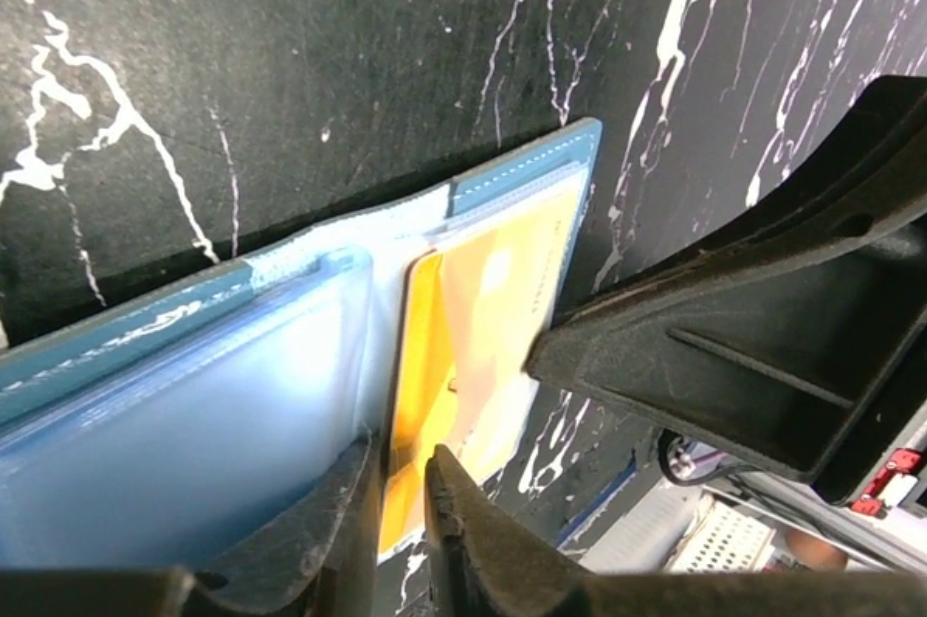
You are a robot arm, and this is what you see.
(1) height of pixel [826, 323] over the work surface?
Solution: approximately 6.2 cm
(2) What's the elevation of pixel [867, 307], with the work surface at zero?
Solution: approximately 6.8 cm
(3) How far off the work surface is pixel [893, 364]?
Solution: approximately 7.9 cm
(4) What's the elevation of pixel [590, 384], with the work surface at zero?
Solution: approximately 2.3 cm
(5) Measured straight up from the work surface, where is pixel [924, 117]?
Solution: approximately 5.6 cm
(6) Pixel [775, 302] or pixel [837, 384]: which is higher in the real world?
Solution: pixel [837, 384]
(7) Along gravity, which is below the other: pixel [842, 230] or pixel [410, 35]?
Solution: pixel [410, 35]
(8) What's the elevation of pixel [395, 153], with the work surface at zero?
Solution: approximately 0.0 cm
